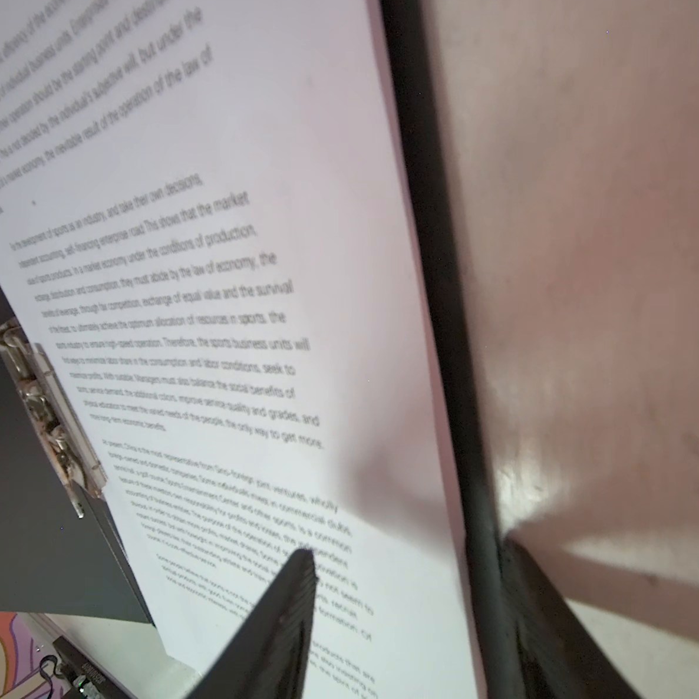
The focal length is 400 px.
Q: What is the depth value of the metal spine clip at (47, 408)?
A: About 190 mm.
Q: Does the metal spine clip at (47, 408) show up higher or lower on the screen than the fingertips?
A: Higher.
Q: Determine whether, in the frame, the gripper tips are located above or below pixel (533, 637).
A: Above.
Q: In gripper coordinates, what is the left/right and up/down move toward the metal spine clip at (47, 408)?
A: 168 mm to the left and 24 mm down.
